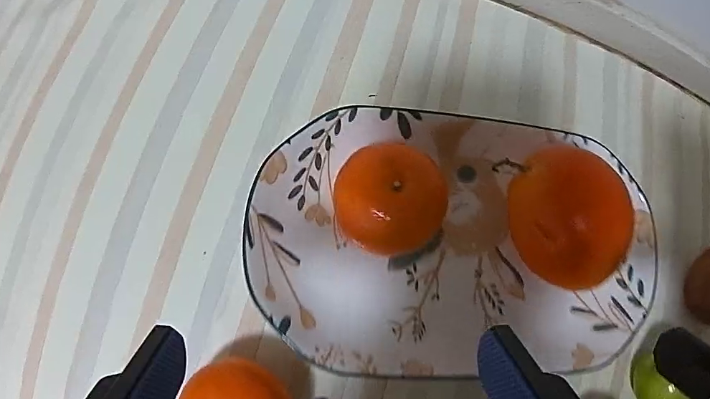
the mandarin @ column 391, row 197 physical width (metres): 0.061
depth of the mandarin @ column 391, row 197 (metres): 0.221
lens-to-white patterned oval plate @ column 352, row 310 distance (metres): 0.254
